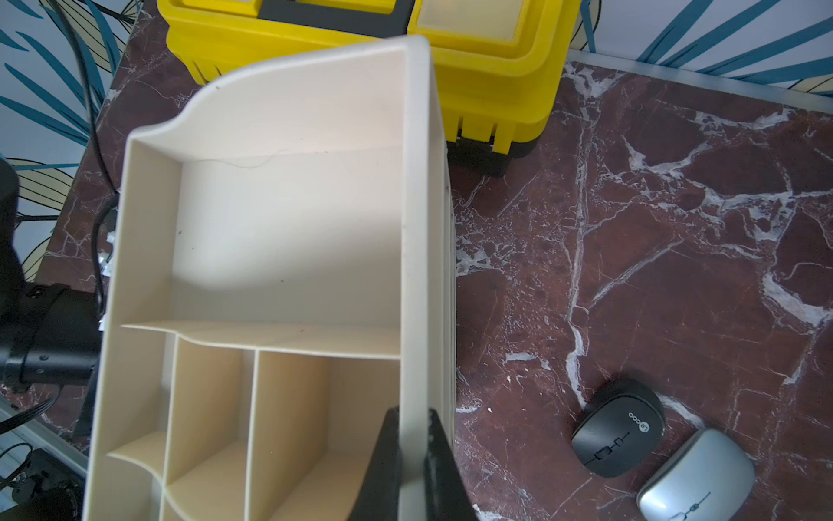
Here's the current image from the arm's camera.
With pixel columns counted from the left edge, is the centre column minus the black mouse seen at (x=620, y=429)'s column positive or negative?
negative
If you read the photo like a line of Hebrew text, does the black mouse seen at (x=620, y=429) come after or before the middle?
before
